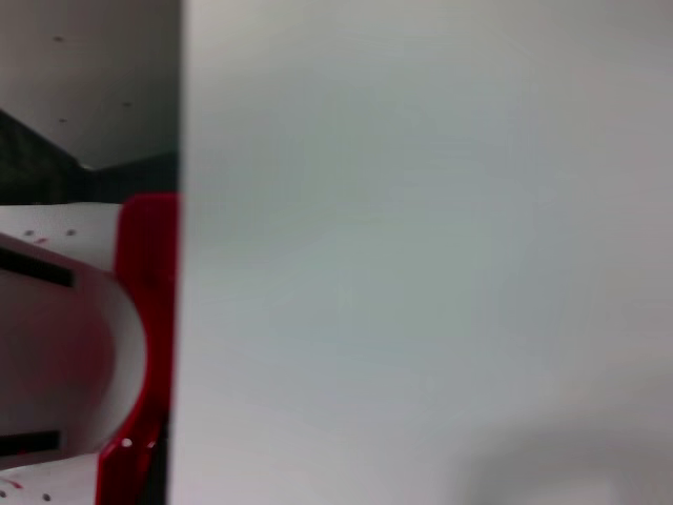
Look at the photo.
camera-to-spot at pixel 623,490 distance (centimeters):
20
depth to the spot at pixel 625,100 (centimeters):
22
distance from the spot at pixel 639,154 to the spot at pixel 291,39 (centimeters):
13
